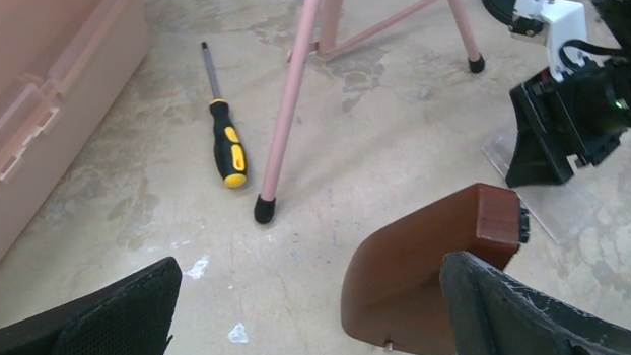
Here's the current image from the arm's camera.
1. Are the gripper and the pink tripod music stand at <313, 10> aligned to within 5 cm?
Yes.
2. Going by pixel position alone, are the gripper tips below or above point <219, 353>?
Above.
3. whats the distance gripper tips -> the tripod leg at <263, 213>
27.0 cm.
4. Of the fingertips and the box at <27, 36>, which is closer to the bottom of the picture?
The fingertips.
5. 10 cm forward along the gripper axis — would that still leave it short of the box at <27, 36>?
Yes.
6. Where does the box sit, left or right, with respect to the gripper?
Left.
